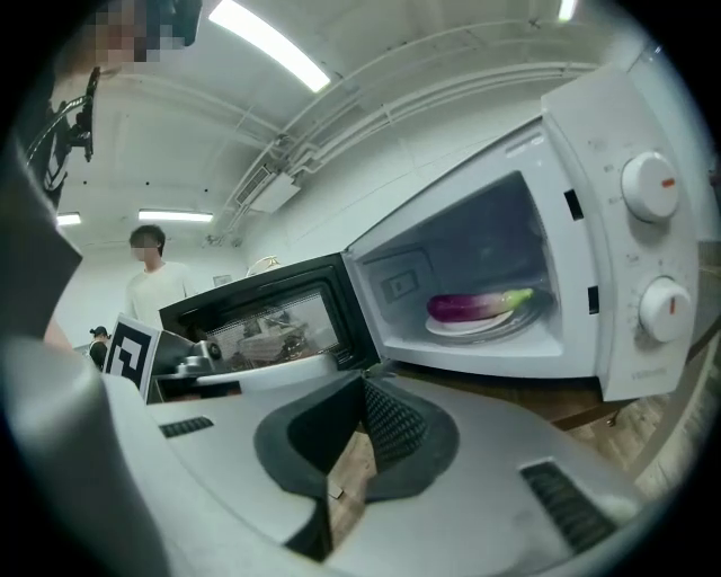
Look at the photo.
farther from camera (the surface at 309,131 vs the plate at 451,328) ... the surface at 309,131
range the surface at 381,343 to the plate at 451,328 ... 0.14 m
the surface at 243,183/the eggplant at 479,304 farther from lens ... the surface at 243,183
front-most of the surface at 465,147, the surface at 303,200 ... the surface at 465,147
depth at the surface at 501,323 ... 0.20 m
